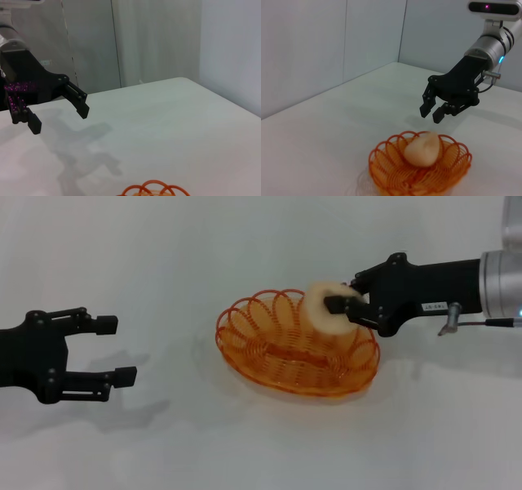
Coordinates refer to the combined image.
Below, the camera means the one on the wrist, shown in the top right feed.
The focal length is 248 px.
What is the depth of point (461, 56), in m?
0.832
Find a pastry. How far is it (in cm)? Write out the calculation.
Pixel: (422, 149)
Opposite edges: (414, 138), (435, 161)
Size in the image = √((435 − 414)² + (161 − 138)²) = 31 px
True size ≈ 4.7 cm
Depth = focal length × true size ÷ size in the image = 248 × 4.7 ÷ 31 = 37.6 cm
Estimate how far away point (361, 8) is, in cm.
62.3
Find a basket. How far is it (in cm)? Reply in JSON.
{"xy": [379, 163], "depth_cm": 36.9}
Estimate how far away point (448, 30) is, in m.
0.822
